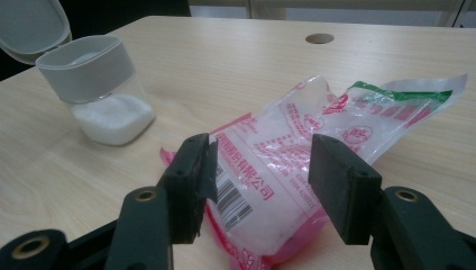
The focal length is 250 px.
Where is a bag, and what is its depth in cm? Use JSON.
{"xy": [281, 163], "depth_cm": 16.1}
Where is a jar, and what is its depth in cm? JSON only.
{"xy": [95, 89], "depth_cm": 23.9}
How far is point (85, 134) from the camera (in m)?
0.32
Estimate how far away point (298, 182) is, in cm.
15.4
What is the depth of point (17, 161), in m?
0.30
